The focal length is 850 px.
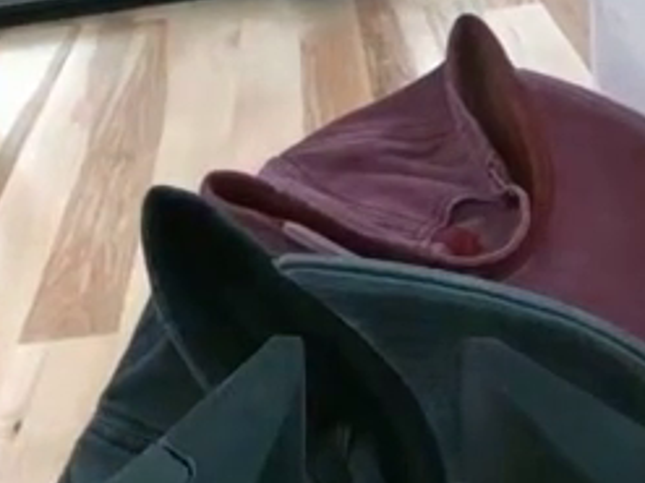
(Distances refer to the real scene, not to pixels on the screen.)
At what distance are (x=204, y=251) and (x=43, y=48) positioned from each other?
1.570ft

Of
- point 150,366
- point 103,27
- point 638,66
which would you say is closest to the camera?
point 150,366

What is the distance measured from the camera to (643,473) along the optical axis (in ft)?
0.23

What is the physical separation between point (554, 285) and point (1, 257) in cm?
27.6

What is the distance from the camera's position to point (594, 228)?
36.7cm

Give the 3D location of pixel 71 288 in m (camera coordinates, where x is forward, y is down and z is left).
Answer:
(0.408, 0.023, 0.121)

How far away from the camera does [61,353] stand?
372 mm

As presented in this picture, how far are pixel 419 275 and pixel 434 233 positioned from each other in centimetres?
15.1

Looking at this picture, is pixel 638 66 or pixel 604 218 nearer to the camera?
pixel 604 218

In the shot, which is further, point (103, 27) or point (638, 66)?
point (103, 27)

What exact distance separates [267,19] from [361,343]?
1.479ft

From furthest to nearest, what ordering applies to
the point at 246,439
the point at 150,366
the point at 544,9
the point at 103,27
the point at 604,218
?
the point at 103,27, the point at 544,9, the point at 604,218, the point at 150,366, the point at 246,439

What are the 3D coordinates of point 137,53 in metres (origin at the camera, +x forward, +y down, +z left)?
(0.630, -0.141, 0.139)

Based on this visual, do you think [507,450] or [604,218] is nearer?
[507,450]

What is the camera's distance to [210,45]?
2.050 feet

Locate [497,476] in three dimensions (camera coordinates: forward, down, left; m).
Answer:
(0.091, 0.025, -0.018)

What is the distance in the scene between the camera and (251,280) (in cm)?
25.2

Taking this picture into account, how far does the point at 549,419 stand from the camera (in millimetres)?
81

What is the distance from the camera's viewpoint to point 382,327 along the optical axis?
0.24 meters

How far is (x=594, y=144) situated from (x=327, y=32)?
11.21 inches

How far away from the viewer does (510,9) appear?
1.996ft

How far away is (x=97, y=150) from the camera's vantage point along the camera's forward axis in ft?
1.70

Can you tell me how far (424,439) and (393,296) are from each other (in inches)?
1.72
